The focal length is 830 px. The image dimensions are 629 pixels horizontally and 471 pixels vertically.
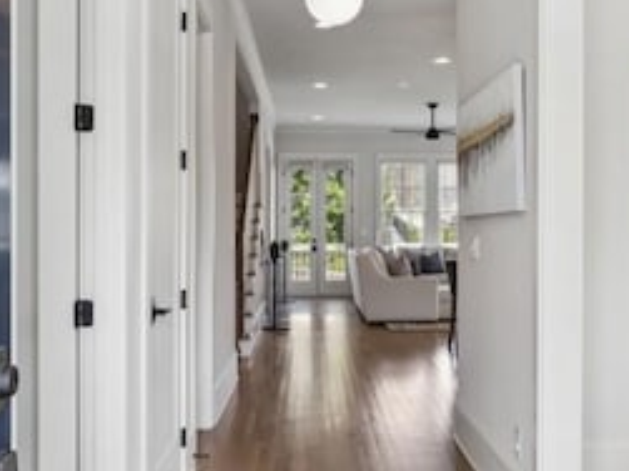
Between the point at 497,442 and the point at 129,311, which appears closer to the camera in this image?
the point at 129,311

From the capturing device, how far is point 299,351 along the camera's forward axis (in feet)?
25.5

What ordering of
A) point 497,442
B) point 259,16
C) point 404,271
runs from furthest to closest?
point 404,271 > point 259,16 > point 497,442

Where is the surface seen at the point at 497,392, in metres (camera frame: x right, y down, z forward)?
(0.80, 0.68, 3.65)

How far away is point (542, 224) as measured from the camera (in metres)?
2.94

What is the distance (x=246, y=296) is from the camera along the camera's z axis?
7591 millimetres

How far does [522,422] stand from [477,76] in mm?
1720

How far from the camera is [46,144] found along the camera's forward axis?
99.1 inches

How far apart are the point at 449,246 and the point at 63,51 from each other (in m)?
11.0

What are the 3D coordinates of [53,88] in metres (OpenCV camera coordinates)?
(-0.78, -0.44, 2.51)

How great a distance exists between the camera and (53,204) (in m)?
2.53

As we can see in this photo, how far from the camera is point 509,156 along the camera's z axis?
10.7 feet

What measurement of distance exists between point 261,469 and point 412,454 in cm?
79

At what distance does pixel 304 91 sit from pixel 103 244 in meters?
7.66

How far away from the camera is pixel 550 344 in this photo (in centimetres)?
294

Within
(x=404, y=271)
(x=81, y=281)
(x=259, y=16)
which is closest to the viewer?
(x=81, y=281)

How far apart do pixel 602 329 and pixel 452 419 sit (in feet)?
4.91

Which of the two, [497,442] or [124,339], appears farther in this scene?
[497,442]

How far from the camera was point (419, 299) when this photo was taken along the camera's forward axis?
9.74 metres

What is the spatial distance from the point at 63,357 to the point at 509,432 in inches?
72.3

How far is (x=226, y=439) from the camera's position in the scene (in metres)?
4.59

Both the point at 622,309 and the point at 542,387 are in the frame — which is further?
the point at 622,309

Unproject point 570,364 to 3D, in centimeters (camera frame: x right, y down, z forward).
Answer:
(90, 45, 293)
